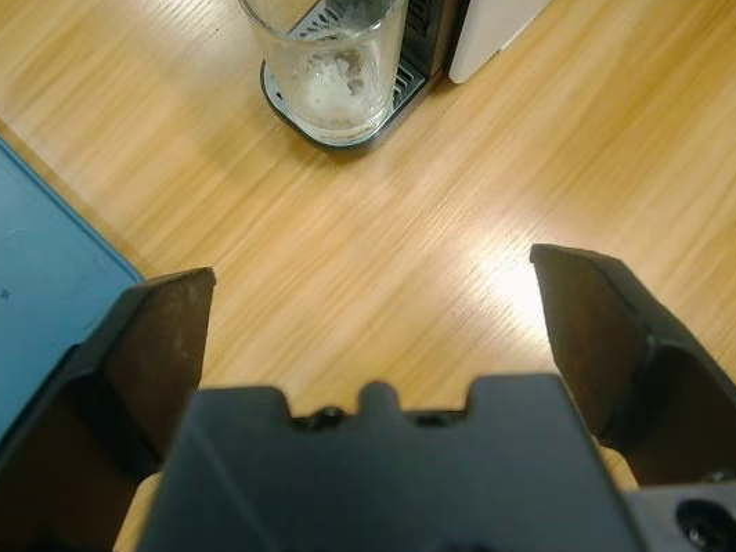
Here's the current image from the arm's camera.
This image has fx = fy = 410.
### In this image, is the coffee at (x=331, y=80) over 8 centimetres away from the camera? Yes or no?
yes

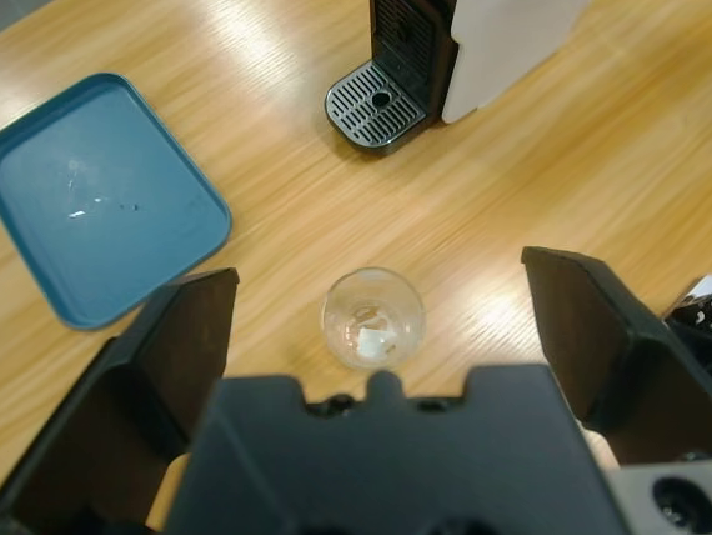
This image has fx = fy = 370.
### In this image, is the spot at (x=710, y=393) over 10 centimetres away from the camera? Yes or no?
no

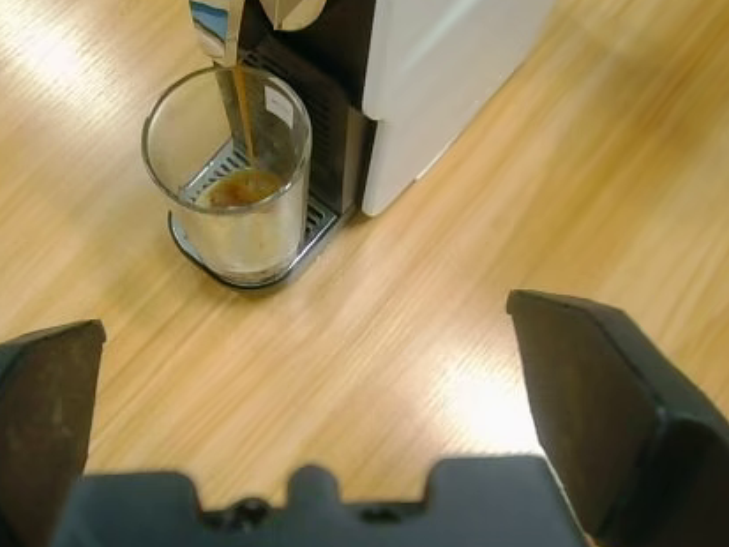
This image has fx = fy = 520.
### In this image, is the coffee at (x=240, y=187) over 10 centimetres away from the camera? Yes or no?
yes

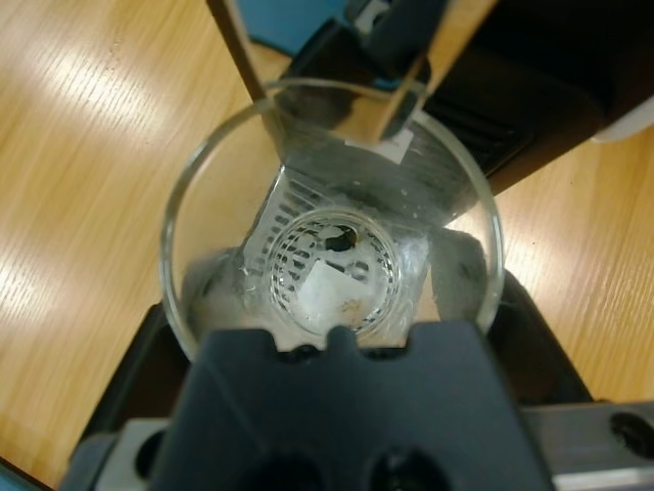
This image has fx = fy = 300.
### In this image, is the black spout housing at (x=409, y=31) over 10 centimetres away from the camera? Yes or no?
no

